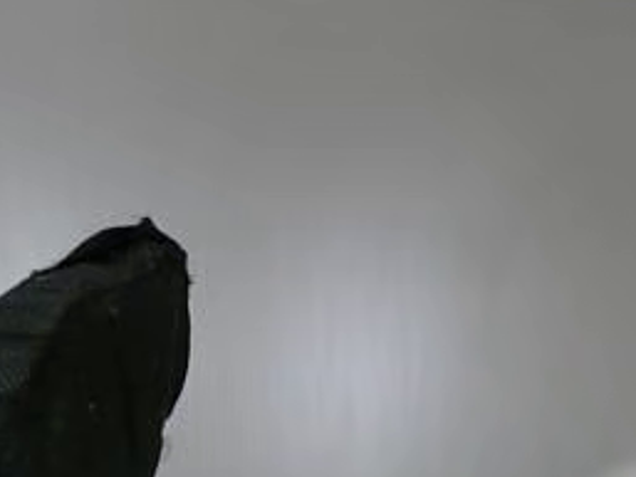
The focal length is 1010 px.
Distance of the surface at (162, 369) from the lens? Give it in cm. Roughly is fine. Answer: 10 cm
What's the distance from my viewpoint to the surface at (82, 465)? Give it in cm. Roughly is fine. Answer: 8 cm
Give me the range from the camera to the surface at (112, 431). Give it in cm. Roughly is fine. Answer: 9 cm
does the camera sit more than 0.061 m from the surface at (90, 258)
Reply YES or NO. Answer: YES
